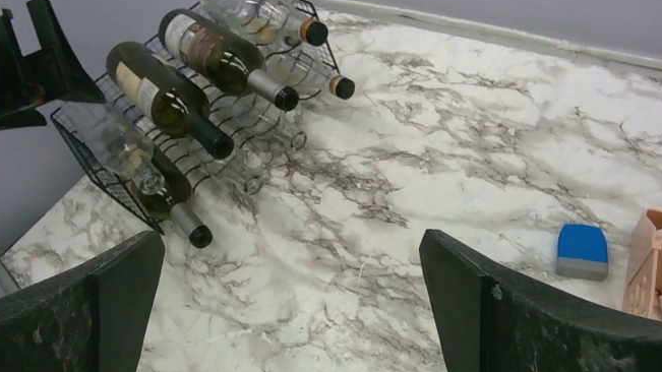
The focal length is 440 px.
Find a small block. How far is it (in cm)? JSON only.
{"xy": [581, 249], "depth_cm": 43.1}
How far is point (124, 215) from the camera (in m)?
0.690
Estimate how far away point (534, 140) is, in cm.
54.1
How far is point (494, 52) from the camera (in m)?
0.645
